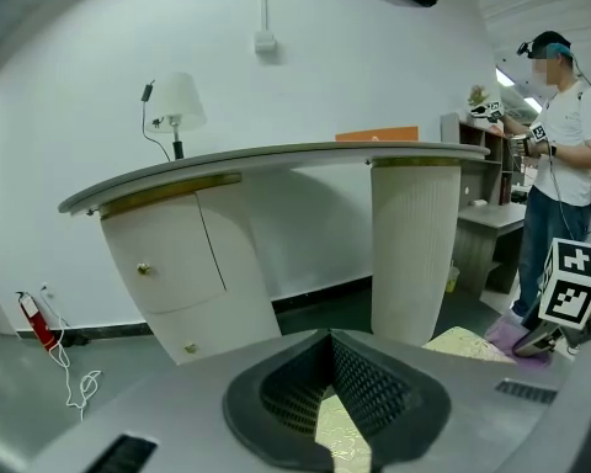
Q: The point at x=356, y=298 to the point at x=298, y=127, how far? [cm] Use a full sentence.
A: A string stretched from the point at x=356, y=298 to the point at x=298, y=127 would measure 95.5 cm.
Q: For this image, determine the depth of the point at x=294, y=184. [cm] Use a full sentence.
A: The depth of the point at x=294, y=184 is 83.9 cm.
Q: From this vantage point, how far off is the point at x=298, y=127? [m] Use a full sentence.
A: Looking through the camera, the point at x=298, y=127 is about 0.776 m away.
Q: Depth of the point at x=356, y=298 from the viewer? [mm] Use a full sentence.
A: In camera coordinates, the point at x=356, y=298 has a depth of 1012 mm.
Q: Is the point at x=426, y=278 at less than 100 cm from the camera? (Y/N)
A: Y
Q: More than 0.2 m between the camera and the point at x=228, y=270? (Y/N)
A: Y
